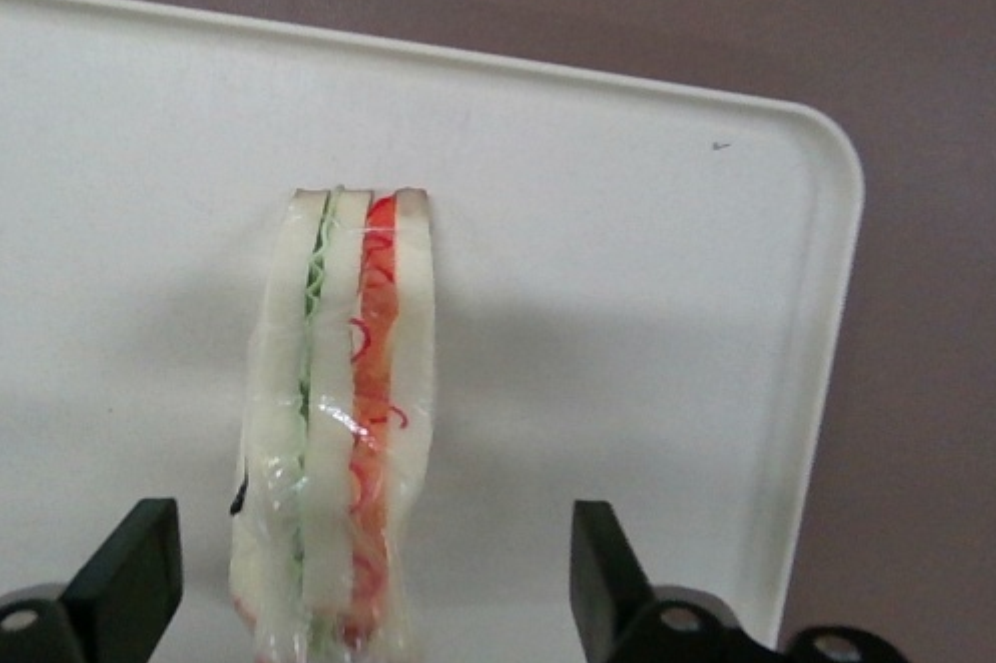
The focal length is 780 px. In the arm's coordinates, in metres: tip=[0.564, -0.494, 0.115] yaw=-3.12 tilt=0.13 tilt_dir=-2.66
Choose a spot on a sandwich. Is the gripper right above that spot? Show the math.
Sandwich: at (337, 445)
Spot straight below the gripper: (374, 466)
Offset right in the picture ≈ -0.009 m
Offset up in the picture ≈ 0.004 m
Picture right, in the arm's axes = (cos(yaw), sin(yaw)) = (cos(-3.12), sin(-3.12)) = (-1.000, -0.022)
Picture up, in the arm's axes = (-sin(yaw), cos(yaw)) = (0.022, -1.000)
Move = offset right × picture right + offset up × picture up = -0.009 × (-1.000, -0.022) + 0.004 × (0.022, -1.000) = (0.009, -0.004) m
New position = tip + move = (0.564, -0.494) + (0.009, -0.004) = (0.573, -0.498) m
Length of the move = √(0.009² + (-0.004)²) = 0.010 m
Lined up (within 0.02 m)? 0.010 < 0.02, so yes
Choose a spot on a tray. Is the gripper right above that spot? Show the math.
Tray: at (15, 203)
Spot straight below the gripper: (374, 466)
Offset right in the picture ≈ -0.113 m
Offset up in the picture ≈ 0.066 m
Picture right, in the arm's axes = (cos(yaw), sin(yaw)) = (cos(-3.12), sin(-3.12)) = (-1.000, -0.022)
Picture up, in the arm's axes = (-sin(yaw), cos(yaw)) = (0.022, -1.000)
Move = offset right × picture right + offset up × picture up = -0.113 × (-1.000, -0.022) + 0.066 × (0.022, -1.000) = (0.114, -0.064) m
New position = tip + move = (0.564, -0.494) + (0.114, -0.064) = (0.678, -0.558) m
Length of the move = √(0.114² + (-0.064)²) = 0.131 m
Lined up (within 0.02 m)? 0.131 ≥ 0.02, so no
